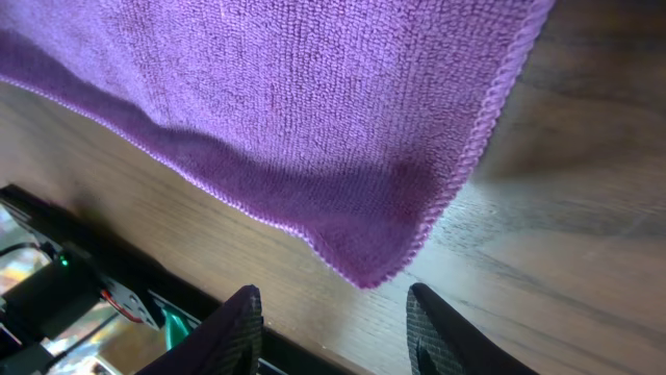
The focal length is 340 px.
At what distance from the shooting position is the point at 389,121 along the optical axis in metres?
0.101

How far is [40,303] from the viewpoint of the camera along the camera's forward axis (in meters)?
0.309

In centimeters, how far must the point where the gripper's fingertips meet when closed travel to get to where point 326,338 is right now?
13.8

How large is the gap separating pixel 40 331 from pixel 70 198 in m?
0.123

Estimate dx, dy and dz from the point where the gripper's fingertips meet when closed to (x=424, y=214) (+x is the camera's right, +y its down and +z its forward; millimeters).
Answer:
(29, -26, 10)

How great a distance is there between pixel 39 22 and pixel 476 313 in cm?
25.1

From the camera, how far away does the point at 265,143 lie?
0.439 feet

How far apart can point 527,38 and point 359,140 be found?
0.054 meters

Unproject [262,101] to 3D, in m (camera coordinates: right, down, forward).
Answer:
(-0.025, -0.031, 0.123)

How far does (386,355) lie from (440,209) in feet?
0.413

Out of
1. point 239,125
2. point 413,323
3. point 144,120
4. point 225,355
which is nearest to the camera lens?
point 225,355

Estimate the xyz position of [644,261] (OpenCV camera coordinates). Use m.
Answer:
(0.085, 0.020, 0.090)

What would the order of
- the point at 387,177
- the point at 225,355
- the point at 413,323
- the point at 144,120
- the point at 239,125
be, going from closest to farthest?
the point at 225,355 < the point at 413,323 < the point at 387,177 < the point at 239,125 < the point at 144,120

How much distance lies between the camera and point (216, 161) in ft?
0.493

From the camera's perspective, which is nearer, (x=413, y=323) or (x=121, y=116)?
(x=413, y=323)

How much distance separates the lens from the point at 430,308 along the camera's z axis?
7.6 cm

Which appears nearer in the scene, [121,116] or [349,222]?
[349,222]

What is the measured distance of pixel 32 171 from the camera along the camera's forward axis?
0.341 meters

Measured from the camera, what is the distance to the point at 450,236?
0.391 ft

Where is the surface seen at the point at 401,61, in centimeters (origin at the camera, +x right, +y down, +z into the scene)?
(1.9, -3.3, 8.9)

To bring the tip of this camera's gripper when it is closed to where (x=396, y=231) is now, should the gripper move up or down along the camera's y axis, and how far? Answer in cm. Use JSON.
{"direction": "up", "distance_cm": 2.0}

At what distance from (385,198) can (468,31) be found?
56 millimetres

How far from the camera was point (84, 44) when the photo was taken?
0.526 feet

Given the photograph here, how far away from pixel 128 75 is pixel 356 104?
116mm

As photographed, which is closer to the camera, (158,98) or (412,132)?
(412,132)

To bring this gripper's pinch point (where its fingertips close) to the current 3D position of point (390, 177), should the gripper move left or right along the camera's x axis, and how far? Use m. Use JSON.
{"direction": "right", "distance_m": 0.020}

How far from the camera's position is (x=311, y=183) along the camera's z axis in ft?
0.431
